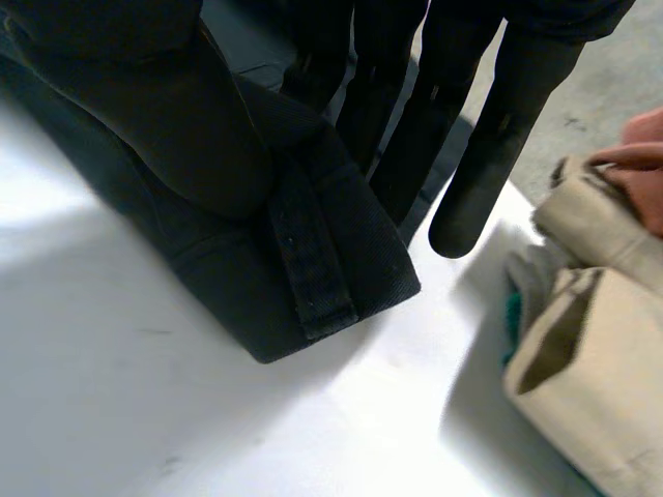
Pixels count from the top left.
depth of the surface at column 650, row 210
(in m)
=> 0.161
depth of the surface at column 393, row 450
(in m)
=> 0.139
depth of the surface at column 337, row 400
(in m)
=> 0.138
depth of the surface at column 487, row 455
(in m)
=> 0.168
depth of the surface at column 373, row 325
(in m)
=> 0.173
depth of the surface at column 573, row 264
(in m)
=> 0.176
